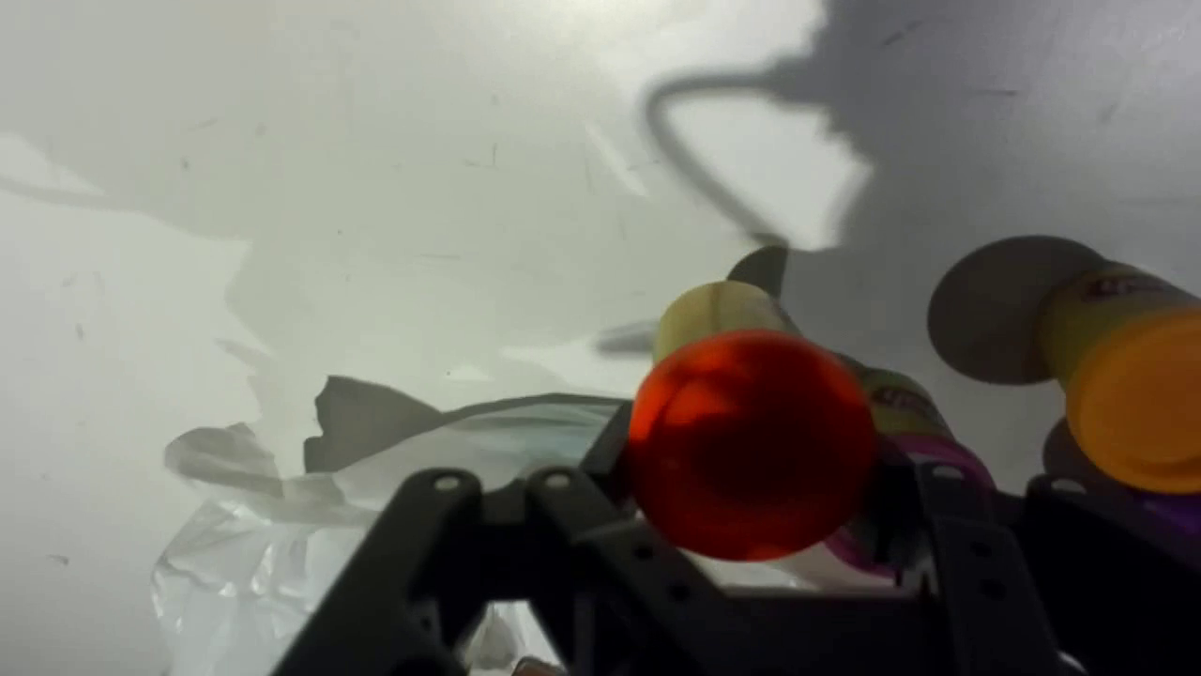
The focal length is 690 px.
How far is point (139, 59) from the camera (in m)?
0.251
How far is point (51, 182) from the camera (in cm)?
28.6
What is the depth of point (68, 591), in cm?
42.2
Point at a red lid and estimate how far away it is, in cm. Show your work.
Pixel: (748, 458)
Edge pixels: (631, 484), (866, 406)
Apparent size = √((866 - 631)² + (484 - 406)²) = 248 px
Physical size ≈ 5.0 cm
Depth = focal length · physical size / apparent size = 690 · 5.0 / 248 = 13.9 cm
